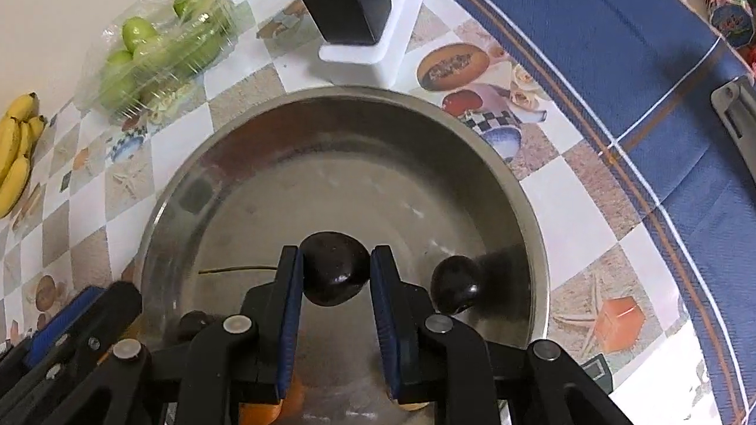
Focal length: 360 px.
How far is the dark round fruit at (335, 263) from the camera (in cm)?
13.0
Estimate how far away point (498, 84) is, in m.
0.21
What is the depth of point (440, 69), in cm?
23.2
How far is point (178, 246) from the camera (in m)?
0.22
